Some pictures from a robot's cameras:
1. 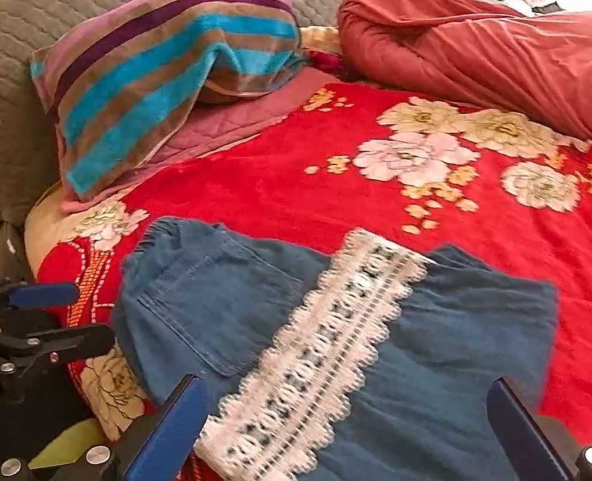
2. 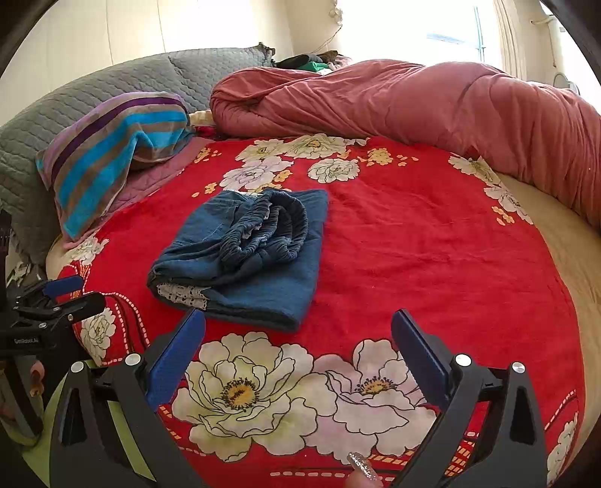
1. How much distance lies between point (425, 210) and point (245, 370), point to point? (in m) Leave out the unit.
0.318
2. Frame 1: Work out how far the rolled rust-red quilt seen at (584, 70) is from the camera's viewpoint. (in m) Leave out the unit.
0.403
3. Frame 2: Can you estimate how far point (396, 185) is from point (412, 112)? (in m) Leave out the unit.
0.260
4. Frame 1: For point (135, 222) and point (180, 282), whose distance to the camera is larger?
point (135, 222)
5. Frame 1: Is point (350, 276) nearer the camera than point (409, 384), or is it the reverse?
point (409, 384)
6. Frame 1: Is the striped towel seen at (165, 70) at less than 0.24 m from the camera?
no
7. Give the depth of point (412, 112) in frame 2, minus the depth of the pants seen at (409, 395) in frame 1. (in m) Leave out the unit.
0.270
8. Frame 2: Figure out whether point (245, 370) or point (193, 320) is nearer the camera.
point (193, 320)
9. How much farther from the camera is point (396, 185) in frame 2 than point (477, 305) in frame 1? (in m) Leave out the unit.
0.151
